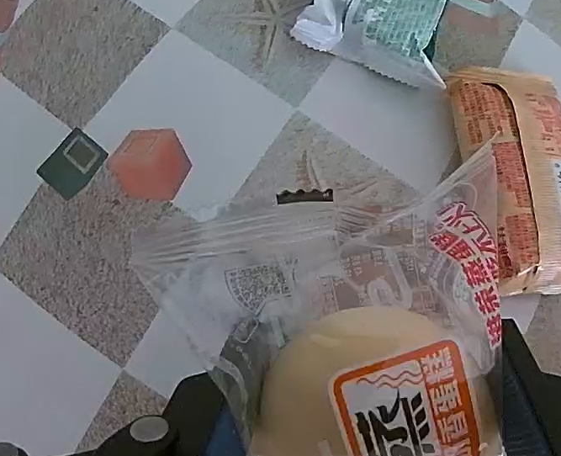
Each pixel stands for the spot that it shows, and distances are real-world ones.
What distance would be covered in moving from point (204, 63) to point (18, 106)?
8.2 cm

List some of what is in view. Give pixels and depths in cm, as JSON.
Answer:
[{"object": "bagged steamed bun", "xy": [374, 421], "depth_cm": 9.0}]

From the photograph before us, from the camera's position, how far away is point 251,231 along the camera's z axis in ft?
0.345

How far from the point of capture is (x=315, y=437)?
0.092 m

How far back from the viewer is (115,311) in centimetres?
18.1

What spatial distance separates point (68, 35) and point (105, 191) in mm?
75

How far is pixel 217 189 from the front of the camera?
7.75 inches

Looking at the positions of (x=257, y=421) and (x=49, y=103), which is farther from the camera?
(x=49, y=103)

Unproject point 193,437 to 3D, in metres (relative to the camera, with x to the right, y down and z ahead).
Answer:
(-0.016, 0.036, 0.084)

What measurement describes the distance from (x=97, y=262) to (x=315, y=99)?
110 millimetres

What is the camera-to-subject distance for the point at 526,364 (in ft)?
0.305

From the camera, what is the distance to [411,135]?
21.4cm

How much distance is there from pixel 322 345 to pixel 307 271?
1.5cm

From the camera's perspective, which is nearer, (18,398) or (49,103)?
(18,398)

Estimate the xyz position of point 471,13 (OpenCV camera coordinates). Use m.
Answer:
(0.095, -0.110, 0.235)

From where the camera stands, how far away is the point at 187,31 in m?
0.210

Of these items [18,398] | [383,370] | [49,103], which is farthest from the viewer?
[49,103]

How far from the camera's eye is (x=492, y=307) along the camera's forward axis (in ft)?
0.316
